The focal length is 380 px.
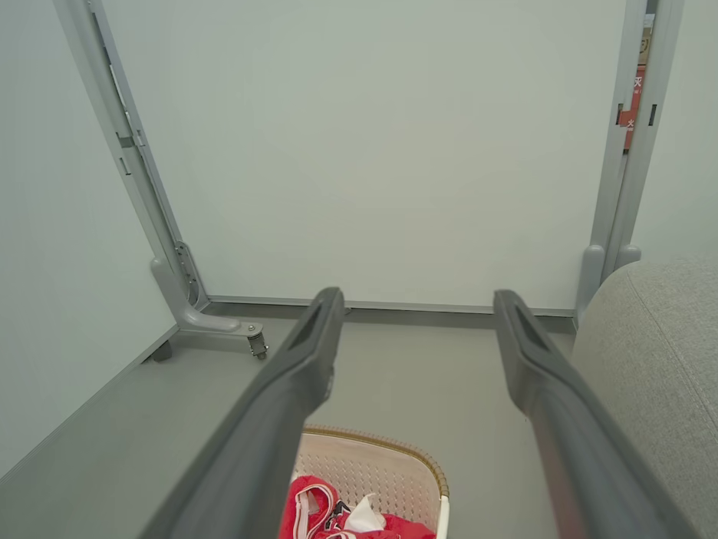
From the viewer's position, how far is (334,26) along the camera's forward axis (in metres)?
0.67

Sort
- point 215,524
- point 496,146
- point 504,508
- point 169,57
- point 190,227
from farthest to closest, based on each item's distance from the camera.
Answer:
point 190,227
point 169,57
point 496,146
point 504,508
point 215,524

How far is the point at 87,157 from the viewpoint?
2.402ft

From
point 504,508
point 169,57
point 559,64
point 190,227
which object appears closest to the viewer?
point 504,508

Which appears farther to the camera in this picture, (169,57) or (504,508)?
(169,57)

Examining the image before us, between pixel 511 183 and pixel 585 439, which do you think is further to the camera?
pixel 511 183

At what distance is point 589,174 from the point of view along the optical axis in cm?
65.2

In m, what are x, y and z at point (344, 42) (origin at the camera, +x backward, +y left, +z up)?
(-0.676, 0.026, 0.407)

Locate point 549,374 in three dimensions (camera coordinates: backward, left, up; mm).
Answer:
(-75, -40, -22)

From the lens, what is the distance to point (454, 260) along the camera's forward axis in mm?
814

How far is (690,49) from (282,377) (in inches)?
31.05

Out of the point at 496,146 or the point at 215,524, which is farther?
the point at 496,146

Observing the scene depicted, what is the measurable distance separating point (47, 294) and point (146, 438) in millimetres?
321

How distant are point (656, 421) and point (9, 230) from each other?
0.88 m

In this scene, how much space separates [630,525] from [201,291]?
1.11 metres

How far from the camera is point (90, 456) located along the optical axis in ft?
2.49

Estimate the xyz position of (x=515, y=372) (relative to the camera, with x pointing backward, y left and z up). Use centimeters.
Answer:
(-8.3, -3.6, -2.4)

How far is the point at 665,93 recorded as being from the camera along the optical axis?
557 mm

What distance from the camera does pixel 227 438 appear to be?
69mm

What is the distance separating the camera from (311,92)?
2.410ft

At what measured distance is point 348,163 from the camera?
2.560 feet

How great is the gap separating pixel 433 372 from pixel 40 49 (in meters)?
0.90

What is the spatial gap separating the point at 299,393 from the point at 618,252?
2.674 feet
